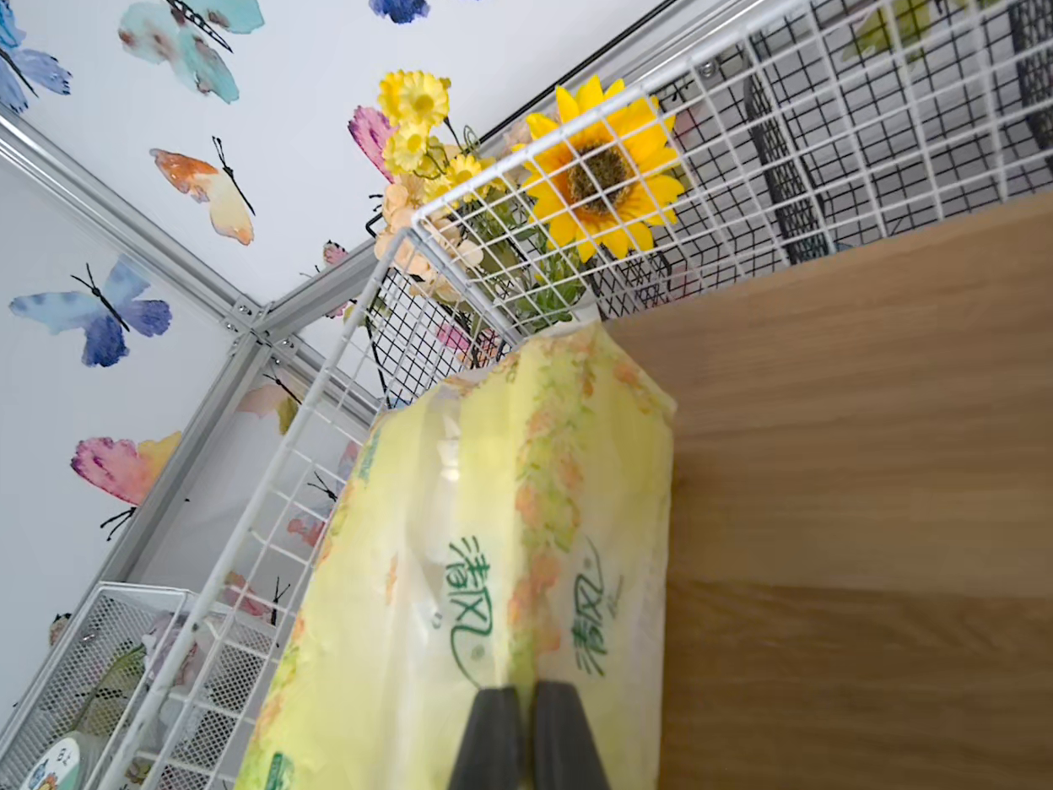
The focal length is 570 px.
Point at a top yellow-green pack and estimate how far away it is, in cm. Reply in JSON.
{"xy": [467, 530], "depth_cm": 11.5}
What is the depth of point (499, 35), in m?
0.393
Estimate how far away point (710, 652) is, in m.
0.127
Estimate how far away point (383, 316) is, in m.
0.655
